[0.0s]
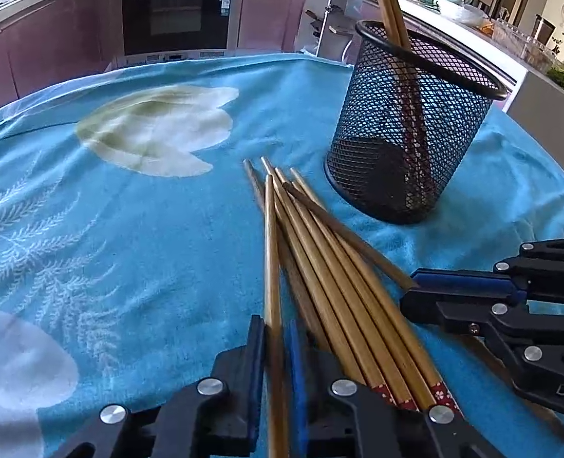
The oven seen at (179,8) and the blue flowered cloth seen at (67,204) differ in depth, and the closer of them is the blue flowered cloth.
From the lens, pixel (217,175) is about 0.18 meters away.
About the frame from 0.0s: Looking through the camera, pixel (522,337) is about 0.09 meters away.
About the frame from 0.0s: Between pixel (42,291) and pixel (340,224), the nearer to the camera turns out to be pixel (42,291).
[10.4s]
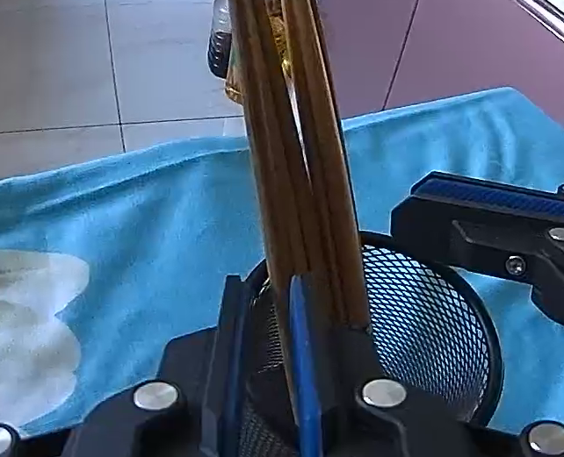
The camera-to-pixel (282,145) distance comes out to 0.16 meters.
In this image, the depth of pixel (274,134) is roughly 0.16 meters.
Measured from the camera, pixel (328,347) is 0.10 meters away.
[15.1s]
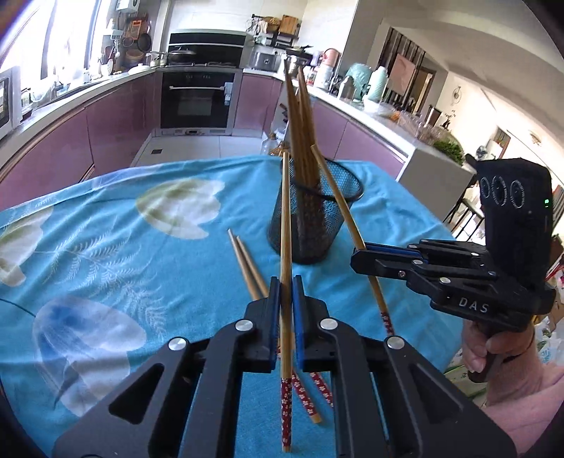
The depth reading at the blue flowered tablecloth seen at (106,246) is 0.19 meters.
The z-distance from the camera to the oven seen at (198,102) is 1.85 meters.
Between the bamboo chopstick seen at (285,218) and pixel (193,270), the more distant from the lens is pixel (193,270).
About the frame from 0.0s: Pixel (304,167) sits 0.20 meters from the camera.
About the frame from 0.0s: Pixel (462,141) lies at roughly 0.15 meters from the camera.
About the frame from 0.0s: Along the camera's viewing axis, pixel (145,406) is 0.10 meters out.
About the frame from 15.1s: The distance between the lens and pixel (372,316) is 0.21 meters.
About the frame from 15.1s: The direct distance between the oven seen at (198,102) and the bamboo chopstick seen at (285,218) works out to 2.30 meters.
